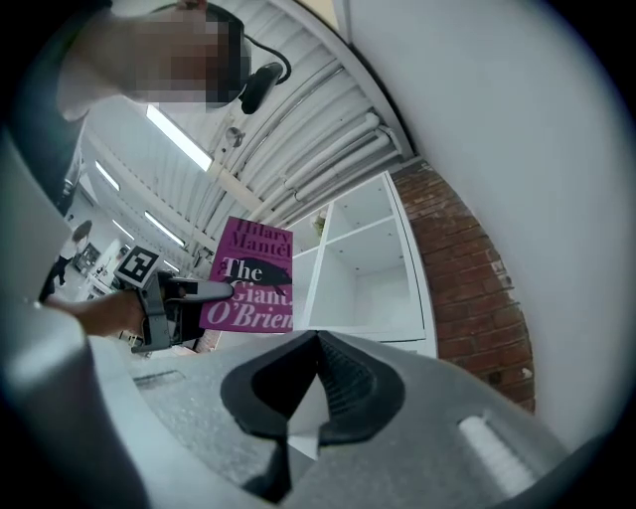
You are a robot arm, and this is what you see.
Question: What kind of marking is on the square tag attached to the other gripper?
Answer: A black and white fiducial marker pattern

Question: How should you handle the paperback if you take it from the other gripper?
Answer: Grip it firmly but gently across its thickness so the cover and pages don't bend or crease.

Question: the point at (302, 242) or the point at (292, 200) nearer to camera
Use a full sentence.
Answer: When the point at (302, 242) and the point at (292, 200) are compared by distance to the camera, the closer is the point at (302, 242).

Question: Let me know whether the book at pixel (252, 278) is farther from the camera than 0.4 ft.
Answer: yes

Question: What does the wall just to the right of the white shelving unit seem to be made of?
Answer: Reddish-brown bricks

